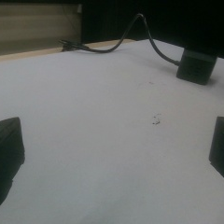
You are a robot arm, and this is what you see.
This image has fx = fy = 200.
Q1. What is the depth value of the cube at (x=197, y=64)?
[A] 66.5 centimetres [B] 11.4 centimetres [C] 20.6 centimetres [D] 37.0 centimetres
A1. [D] 37.0 centimetres

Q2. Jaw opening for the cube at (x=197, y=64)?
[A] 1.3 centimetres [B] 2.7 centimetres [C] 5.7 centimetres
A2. [C] 5.7 centimetres

